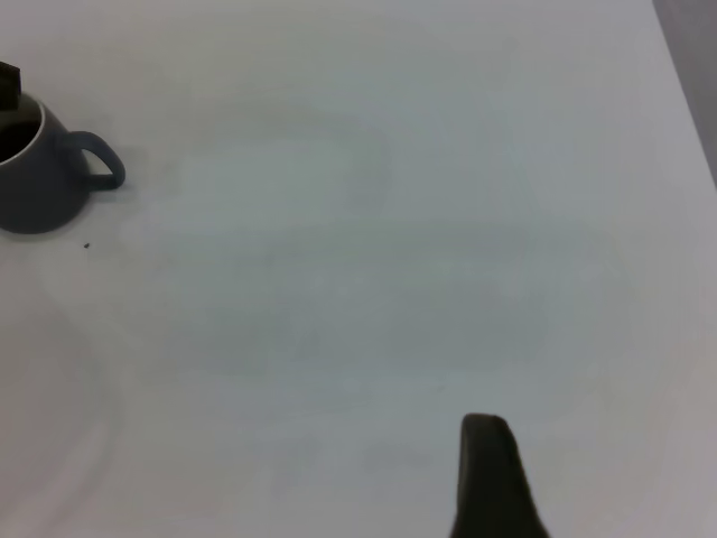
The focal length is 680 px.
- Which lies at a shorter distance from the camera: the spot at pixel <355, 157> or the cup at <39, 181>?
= cup at <39, 181>
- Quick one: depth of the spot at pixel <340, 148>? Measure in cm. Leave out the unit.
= 61.8
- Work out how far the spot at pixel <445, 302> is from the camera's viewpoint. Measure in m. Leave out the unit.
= 0.538
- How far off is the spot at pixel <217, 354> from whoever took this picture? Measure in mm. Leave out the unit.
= 517
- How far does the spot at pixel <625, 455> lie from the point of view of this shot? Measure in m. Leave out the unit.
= 0.476
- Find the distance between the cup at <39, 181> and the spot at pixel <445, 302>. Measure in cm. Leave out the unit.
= 32.7
